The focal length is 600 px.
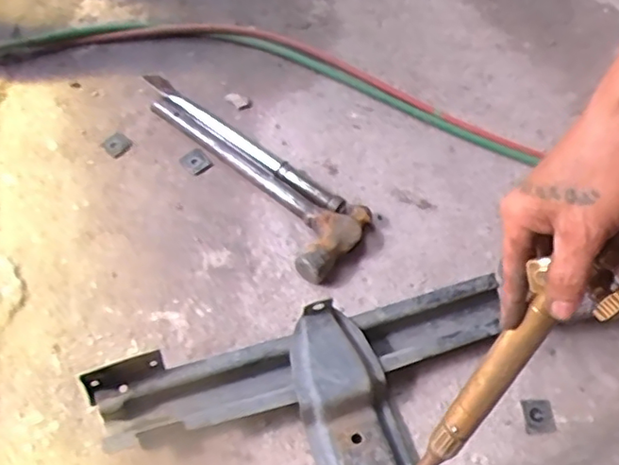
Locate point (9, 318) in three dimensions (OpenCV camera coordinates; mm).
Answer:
(-332, 96, 685)

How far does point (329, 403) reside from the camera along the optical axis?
62.5 centimetres

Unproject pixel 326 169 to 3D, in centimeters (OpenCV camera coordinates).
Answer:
(2.3, -8.5, 81.3)

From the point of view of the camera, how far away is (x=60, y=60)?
90.6cm

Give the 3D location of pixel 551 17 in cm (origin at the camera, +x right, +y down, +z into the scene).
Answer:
(41.1, -36.5, 99.5)

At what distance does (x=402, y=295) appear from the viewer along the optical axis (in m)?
0.724

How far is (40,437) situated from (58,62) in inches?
21.41

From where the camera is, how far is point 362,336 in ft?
2.161

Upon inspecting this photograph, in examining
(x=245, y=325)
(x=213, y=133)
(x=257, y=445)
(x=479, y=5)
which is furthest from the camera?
(x=479, y=5)

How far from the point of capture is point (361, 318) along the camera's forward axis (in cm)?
66.4

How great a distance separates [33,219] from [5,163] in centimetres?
8.9

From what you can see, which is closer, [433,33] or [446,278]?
[446,278]

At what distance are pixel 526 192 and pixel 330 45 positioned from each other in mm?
653

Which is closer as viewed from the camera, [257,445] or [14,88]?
[257,445]

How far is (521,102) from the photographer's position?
89.0cm

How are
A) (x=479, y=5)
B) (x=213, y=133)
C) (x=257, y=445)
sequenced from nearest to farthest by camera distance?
(x=257, y=445)
(x=213, y=133)
(x=479, y=5)

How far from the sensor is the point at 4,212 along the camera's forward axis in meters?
0.765

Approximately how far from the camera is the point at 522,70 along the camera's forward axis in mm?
936

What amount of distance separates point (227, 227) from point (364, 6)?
0.477 m

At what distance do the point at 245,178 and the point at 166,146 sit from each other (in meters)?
0.119

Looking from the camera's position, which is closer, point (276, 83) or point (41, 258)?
point (41, 258)

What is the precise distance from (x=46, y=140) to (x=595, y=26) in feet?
2.906

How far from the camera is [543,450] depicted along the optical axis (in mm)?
630
